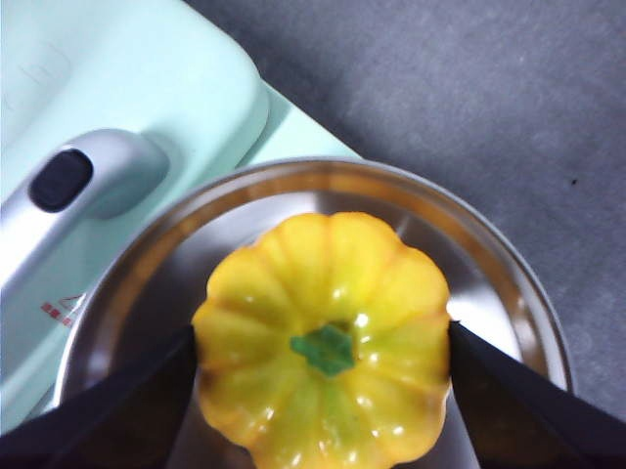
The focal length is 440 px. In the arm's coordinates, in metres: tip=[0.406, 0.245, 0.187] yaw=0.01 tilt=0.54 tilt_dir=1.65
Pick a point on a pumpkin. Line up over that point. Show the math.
Pumpkin: at (328, 337)
Going straight down, the gripper lands at: (324, 338)
Error right in the image ≈ 0.002 m
Error up in the image ≈ 0.002 m
Image right, in the arm's axes = (cos(yaw), sin(yaw)) = (cos(0.01), sin(0.01)) = (1.000, 0.010)
Image up, in the arm's axes = (-sin(yaw), cos(yaw)) = (-0.010, 1.000)
Move = error right × image right + error up × image up = 0.002 × (1.000, 0.010) + 0.002 × (-0.010, 1.000) = (0.002, 0.002) m
Goal = tip + move = (0.406, 0.245) + (0.002, 0.002) = (0.408, 0.247) m
Length of the move = √(0.002² + 0.002²) = 0.003 m
Lined up before moving (within 0.02 m)? 0.003 < 0.02, so yes
